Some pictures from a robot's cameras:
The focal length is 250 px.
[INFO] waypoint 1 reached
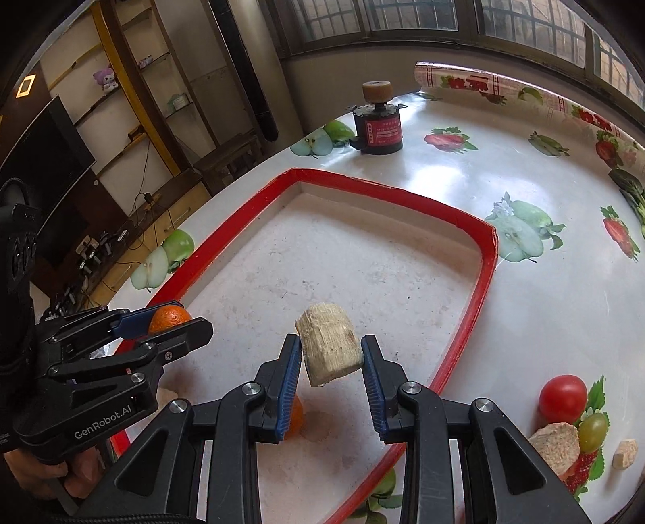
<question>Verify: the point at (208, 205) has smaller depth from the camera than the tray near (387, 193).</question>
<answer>No.</answer>
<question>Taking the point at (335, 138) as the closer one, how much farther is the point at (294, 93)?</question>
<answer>50.4 in.</answer>
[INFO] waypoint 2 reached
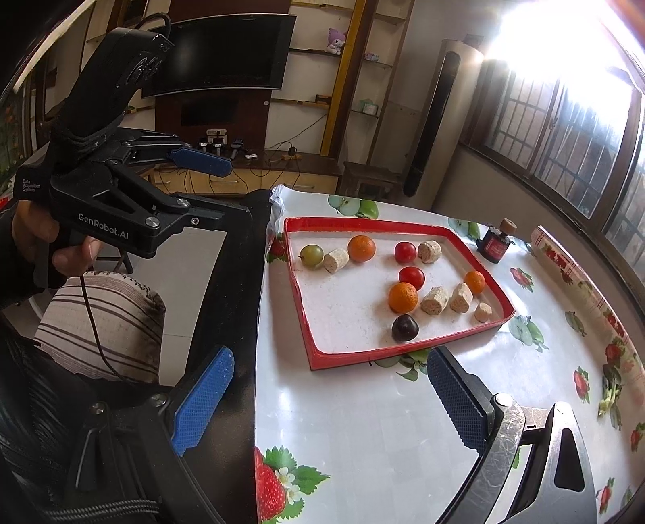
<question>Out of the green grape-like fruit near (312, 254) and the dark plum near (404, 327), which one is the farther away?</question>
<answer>The green grape-like fruit.</answer>
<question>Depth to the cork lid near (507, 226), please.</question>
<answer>15.1 in.</answer>
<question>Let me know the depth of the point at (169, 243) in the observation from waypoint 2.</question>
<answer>53.3 in.</answer>
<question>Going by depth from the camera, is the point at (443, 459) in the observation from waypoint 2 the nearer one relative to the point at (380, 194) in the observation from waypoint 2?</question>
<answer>Yes.</answer>
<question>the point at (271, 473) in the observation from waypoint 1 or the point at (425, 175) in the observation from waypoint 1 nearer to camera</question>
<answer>The point at (271, 473) in the observation from waypoint 1.</answer>
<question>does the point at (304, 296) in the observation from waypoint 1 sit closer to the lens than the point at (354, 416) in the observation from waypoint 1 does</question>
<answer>No.</answer>
